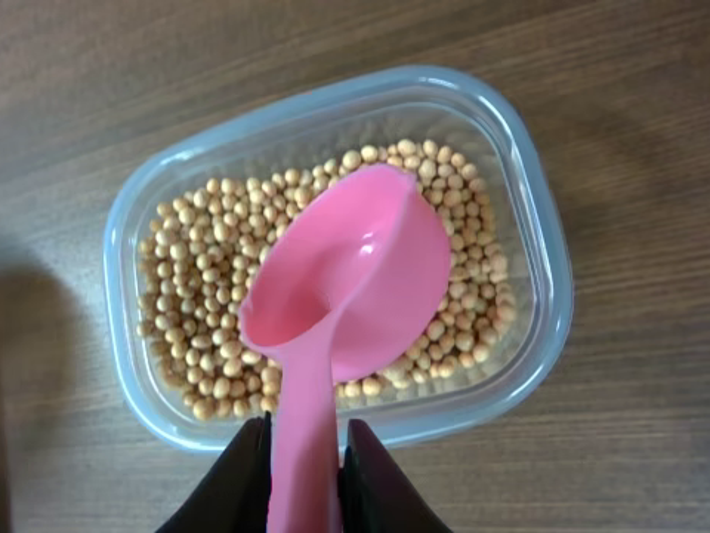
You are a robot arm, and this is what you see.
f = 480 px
> Which way to the bowl at <408, 102> from the tool tip, left or right? Format: JSON
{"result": "right"}
> Would the bowl at <408, 102> remain out ahead of the end effector after it moves 20 cm forward? Format: JSON
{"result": false}
> Q: Based on the wrist camera image, which vertical direction must the end effector shift to point directly at the bowl at <408, 102>? Format: JSON
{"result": "up"}
